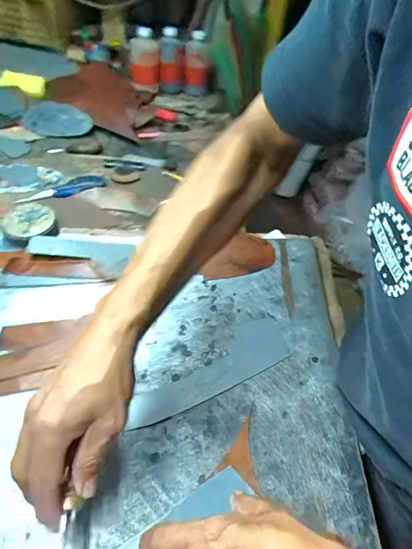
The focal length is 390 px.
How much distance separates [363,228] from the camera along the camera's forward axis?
5.667ft

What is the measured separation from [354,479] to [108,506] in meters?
0.22

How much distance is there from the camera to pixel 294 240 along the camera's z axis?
57.9 cm

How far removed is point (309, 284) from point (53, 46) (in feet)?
3.32

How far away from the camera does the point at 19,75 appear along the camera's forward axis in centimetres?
99.7

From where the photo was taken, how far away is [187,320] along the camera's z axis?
0.49 meters

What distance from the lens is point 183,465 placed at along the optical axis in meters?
0.37

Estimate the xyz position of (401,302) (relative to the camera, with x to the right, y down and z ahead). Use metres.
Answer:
(0.116, 0.017, 0.232)

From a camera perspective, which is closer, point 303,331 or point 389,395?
point 389,395

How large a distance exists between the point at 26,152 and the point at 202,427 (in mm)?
663

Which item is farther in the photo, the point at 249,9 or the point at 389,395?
the point at 249,9

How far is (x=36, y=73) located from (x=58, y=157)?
423 mm

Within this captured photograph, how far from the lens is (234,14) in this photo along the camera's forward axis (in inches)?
39.79

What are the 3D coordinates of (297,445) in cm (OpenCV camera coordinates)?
(9.0, 16.8, 38.4)

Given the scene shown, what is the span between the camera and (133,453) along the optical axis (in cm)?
37.2

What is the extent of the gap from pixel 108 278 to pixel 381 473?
0.38m

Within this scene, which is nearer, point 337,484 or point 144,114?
point 337,484

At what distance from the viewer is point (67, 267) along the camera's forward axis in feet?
1.74

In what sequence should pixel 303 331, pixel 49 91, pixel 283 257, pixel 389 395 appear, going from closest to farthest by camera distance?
pixel 389 395
pixel 303 331
pixel 283 257
pixel 49 91

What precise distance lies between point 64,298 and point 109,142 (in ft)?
1.57

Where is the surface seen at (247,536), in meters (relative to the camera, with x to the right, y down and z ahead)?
(0.027, 0.170, 0.253)

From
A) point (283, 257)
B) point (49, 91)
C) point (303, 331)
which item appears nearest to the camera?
point (303, 331)

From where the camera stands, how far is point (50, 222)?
1.841 ft
